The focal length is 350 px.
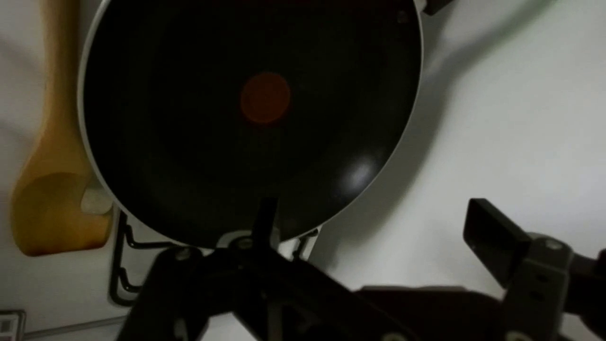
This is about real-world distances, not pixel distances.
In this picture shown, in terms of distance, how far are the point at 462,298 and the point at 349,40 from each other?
9.81 inches

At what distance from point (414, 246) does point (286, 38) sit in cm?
32.9

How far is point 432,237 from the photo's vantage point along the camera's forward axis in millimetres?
448

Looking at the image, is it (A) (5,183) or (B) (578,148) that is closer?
(A) (5,183)

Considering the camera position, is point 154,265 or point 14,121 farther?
point 14,121

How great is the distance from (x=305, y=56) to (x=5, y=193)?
259mm

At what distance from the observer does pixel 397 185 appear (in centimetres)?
48.3

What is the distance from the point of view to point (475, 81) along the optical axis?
0.384 metres

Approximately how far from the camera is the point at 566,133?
0.323 meters

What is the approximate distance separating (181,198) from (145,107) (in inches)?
3.19

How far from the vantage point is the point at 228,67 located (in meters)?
0.268

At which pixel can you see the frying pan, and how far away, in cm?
(189, 119), 27.4 cm

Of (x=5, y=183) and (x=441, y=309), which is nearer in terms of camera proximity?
(x=441, y=309)

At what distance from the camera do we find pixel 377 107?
1.090 feet

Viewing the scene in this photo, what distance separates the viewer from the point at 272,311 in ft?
0.316

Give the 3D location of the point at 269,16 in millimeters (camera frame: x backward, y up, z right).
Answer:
(-260, 116, -27)

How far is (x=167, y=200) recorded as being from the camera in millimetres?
273

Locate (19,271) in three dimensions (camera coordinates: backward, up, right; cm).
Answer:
(-31.0, -8.9, -25.5)
